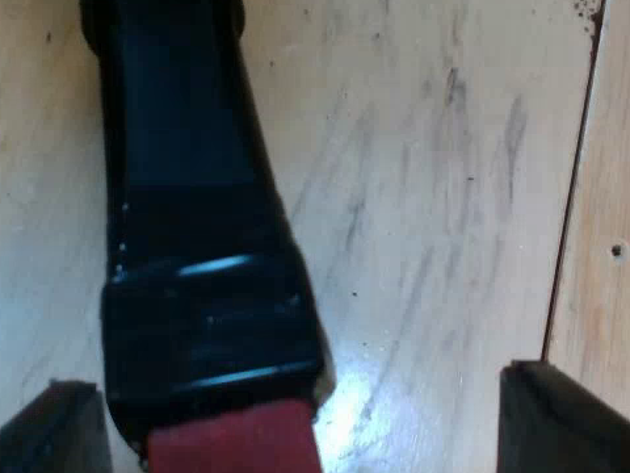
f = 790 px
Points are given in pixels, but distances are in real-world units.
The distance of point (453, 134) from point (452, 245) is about 4 centimetres.
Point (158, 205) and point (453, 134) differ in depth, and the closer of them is point (158, 205).
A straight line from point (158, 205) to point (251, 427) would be 4 centimetres long.
